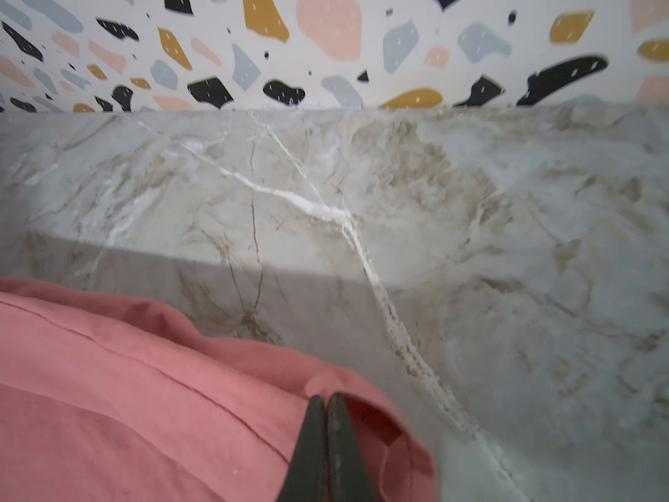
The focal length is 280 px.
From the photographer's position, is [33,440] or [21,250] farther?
[21,250]

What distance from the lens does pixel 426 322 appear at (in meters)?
0.173

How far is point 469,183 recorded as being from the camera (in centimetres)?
20.7

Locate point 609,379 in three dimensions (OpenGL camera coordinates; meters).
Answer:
(0.136, -0.059, -0.144)

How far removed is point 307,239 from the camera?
21.7 cm

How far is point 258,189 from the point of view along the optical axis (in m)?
0.250

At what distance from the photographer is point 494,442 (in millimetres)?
143

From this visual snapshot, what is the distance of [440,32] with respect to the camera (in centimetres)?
22.0

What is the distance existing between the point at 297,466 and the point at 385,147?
221mm

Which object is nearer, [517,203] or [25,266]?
[517,203]

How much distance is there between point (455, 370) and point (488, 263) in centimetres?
6.6

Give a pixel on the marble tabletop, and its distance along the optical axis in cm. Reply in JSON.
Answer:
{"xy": [539, 260], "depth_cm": 17.4}

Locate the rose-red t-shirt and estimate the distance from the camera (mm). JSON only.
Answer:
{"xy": [104, 391], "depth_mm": 177}

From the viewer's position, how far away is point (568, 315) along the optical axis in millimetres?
159

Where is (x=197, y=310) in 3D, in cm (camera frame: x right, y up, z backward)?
(-10.4, -4.2, -21.2)

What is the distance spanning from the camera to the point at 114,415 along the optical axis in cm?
18.0

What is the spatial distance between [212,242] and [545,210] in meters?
0.246

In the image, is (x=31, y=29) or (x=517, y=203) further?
(x=31, y=29)
